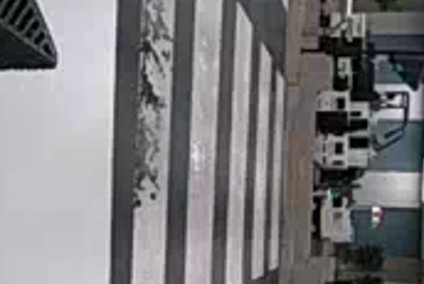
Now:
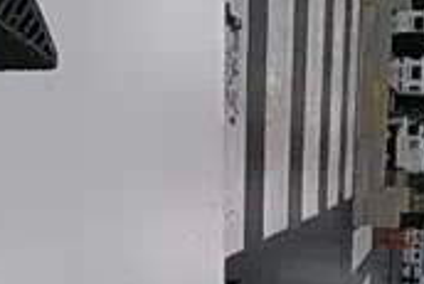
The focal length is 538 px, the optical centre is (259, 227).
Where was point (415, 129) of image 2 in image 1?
[339, 201]
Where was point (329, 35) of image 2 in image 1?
[253, 113]
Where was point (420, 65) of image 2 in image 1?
[342, 141]
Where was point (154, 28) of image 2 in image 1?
[26, 152]
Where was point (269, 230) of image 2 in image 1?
out of view
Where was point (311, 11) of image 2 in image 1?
[236, 91]
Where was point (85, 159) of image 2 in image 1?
out of view
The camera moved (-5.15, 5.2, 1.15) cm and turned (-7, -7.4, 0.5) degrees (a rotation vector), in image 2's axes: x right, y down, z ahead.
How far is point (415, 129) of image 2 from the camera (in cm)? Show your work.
Match in image 1: (339, 201)
Lens distortion: small
Corrected for the turn = (339, 201) rotated by (7, 7.4, -0.5) degrees = (413, 132)
Parallax in y = 132 − 129 = 3 px, too small to triangulate
Estimated depth ≈ 899.7 cm
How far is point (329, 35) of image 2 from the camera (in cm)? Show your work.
Match in image 1: (253, 113)
Lens distortion: small
Corrected for the turn = (253, 113) rotated by (7, 7.4, -0.5) degrees = (323, 41)
Parallax in x = 323 − 329 = -6 px, too small to triangulate
Estimated depth ≈ 458.2 cm
